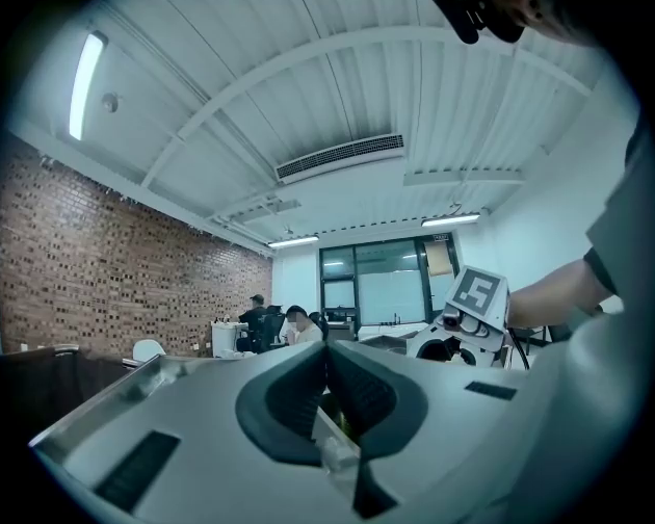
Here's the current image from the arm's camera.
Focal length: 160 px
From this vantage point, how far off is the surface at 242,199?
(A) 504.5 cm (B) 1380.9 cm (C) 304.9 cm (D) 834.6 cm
C
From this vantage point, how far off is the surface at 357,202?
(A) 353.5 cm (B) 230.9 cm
A
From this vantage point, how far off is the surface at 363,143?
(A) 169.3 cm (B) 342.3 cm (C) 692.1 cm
A
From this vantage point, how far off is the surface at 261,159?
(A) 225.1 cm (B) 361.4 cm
A
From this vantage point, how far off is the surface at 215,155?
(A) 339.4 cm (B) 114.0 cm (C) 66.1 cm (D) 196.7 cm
D
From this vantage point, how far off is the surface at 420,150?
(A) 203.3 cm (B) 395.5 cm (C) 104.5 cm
A
